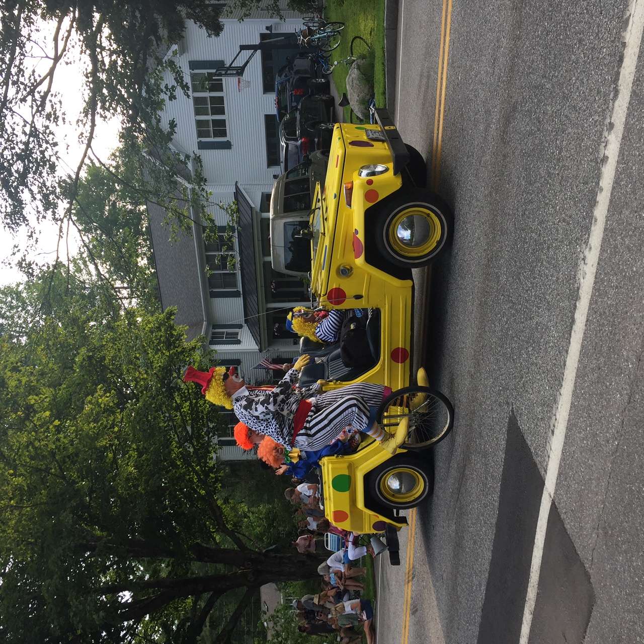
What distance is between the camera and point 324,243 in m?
7.24

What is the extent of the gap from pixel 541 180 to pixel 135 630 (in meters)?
11.0

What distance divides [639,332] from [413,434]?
4.36 meters

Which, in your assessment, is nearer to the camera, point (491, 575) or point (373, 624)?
point (491, 575)

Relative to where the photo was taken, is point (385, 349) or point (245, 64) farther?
point (245, 64)

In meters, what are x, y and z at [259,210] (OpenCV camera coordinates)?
(-3.02, -5.40, 25.67)

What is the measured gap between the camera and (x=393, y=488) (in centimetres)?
720

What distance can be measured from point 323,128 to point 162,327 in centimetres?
891

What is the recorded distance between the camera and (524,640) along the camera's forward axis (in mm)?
4145

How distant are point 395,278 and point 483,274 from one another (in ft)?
5.19

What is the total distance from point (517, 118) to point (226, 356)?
23092 mm

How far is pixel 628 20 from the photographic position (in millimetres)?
3158

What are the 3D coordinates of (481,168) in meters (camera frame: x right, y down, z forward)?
(1.61, -1.56, 5.39)

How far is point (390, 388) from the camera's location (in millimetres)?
6945

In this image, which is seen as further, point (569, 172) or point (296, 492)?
point (296, 492)

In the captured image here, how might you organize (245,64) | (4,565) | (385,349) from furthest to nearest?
(245,64) → (4,565) → (385,349)

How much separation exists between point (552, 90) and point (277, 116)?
21.3 m

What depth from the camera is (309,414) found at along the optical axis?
20.5 ft

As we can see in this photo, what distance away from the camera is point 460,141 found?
20.3 ft

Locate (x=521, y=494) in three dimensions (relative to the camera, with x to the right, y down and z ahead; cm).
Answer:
(159, 137, 422)

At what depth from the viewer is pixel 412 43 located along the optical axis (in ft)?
32.0

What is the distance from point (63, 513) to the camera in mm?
9195

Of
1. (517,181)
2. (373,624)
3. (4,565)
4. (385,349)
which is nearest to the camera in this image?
(517,181)
